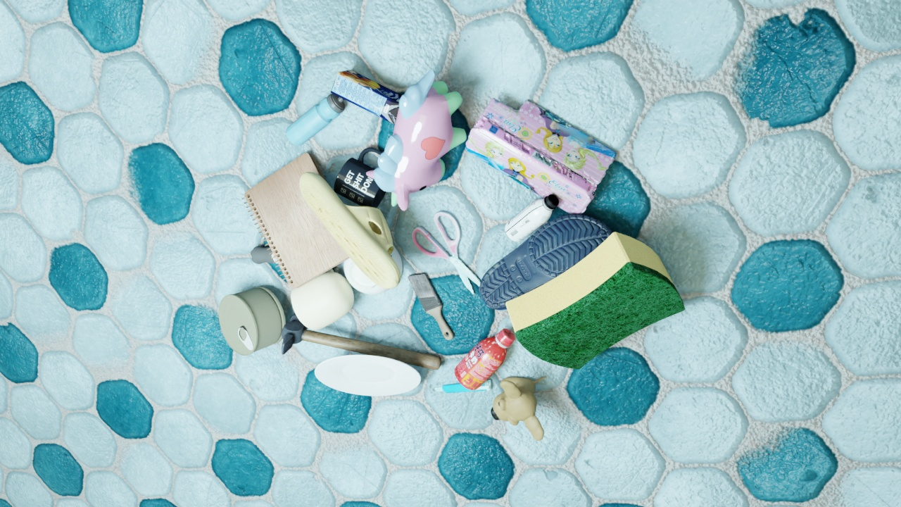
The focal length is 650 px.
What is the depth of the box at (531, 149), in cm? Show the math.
Edge pixels: (480, 116), (597, 185)
Real size parallel to the image plane ≈ 23.0 cm
Apparent size = √((597 − 480)² + (185 − 116)²) = 136 px
Distance = focal length × real size ÷ apparent size = 650 × 23.0 ÷ 136 = 109.9 cm
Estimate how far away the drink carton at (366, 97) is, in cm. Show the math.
Edge pixels: (335, 78), (398, 109)
Real size parallel to the image plane ≈ 12.0 cm
Apparent size = √((398 − 335)² + (109 − 78)²) = 70 px
Distance = focal length × real size ÷ apparent size = 650 × 12.0 ÷ 70 = 111.4 cm
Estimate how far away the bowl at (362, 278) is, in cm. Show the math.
Edge pixels: (346, 278), (403, 265)
Real size parallel to the image plane ≈ 11.2 cm
Apparent size = √((403 − 346)² + (278 − 265)²) = 58 px
Distance = focal length × real size ÷ apparent size = 650 × 11.2 ÷ 58 = 125.5 cm
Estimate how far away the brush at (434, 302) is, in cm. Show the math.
Edge pixels: (415, 273), (450, 340)
Real size parallel to the image plane ≈ 14.6 cm
Apparent size = √((450 − 415)² + (340 − 273)²) = 76 px
Distance = focal length × real size ÷ apparent size = 650 × 14.6 ÷ 76 = 124.9 cm
